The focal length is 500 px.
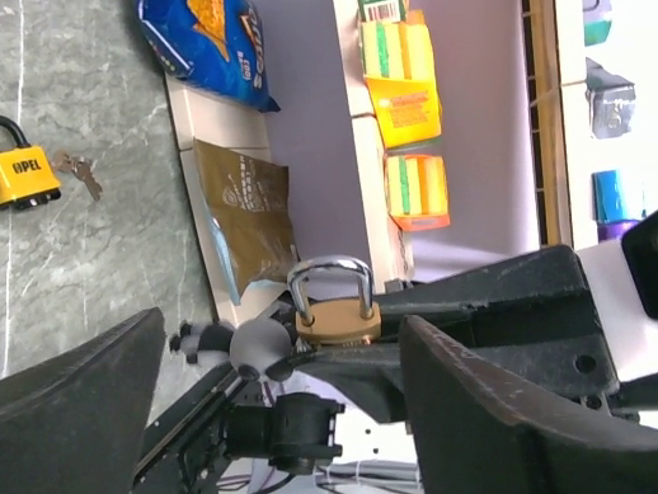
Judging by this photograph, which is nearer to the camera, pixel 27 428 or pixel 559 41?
pixel 27 428

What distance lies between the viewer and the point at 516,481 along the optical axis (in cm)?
6.9

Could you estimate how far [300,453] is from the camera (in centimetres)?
53.4

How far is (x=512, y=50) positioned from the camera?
70.1 centimetres

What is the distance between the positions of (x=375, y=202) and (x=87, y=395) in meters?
0.481

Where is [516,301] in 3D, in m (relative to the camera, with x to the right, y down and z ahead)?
(0.076, 0.022, 0.205)

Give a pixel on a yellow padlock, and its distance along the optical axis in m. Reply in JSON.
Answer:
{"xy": [15, 174], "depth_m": 0.342}

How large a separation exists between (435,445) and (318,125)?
0.714m

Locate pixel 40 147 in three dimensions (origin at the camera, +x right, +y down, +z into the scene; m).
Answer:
(-0.219, -0.075, 0.365)

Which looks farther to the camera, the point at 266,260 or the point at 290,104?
the point at 290,104

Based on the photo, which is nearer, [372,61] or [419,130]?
[372,61]

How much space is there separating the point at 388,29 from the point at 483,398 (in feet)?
1.636

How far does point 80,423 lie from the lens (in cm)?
9.1

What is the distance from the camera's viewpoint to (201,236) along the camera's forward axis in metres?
0.586

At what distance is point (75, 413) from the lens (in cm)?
8.9

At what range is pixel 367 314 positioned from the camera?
17.2cm

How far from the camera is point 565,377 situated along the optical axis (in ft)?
0.621

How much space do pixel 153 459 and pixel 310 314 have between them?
1.324ft
